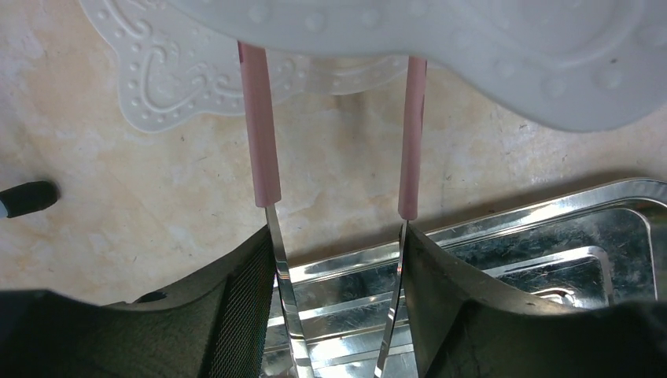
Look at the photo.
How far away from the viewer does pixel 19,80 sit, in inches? The depth is 8.1 inches.
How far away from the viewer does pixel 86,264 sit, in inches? The depth is 9.8 inches.
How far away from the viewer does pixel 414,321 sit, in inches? The depth is 4.7 inches.
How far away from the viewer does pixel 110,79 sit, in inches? The depth is 7.8 inches.
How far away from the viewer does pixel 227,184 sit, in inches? The depth is 8.3 inches.
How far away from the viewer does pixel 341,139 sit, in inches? The depth is 7.5 inches.
